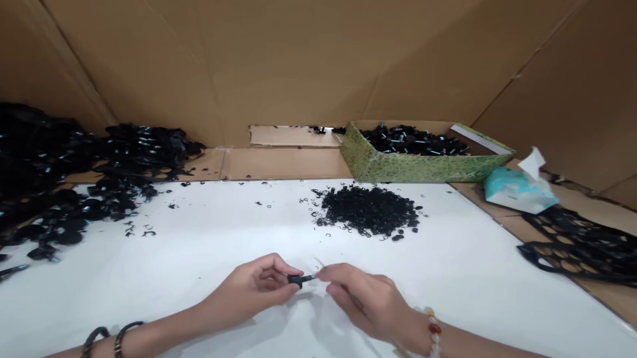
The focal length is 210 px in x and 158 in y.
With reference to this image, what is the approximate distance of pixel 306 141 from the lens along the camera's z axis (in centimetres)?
66.1

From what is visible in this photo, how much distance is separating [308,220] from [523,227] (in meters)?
0.41

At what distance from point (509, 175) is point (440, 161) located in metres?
0.17

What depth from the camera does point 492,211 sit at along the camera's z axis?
48.1 cm

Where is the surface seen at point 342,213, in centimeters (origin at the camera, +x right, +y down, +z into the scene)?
(4.2, 8.5, 39.5)

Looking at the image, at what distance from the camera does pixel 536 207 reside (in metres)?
0.47

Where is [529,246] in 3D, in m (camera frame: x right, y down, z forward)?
(0.352, 0.154, 0.397)

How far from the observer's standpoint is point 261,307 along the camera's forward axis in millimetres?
195

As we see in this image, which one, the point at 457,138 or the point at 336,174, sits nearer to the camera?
the point at 336,174

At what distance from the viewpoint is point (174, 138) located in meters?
0.44

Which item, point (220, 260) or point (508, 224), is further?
point (508, 224)

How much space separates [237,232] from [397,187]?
37.4 centimetres

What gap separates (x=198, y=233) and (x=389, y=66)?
610 mm

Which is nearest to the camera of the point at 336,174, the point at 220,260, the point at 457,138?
the point at 220,260

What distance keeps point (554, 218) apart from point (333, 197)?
434 millimetres

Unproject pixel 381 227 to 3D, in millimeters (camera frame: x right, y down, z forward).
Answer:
(108, 113, 379)

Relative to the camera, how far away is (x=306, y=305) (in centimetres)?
24.9

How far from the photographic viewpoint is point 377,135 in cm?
56.5

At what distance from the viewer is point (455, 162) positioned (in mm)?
478

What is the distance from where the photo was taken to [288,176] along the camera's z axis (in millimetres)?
485

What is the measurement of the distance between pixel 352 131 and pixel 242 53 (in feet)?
1.01

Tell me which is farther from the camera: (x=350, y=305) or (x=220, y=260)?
(x=220, y=260)

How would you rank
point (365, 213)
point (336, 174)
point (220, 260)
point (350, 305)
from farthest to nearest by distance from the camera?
point (336, 174)
point (365, 213)
point (220, 260)
point (350, 305)
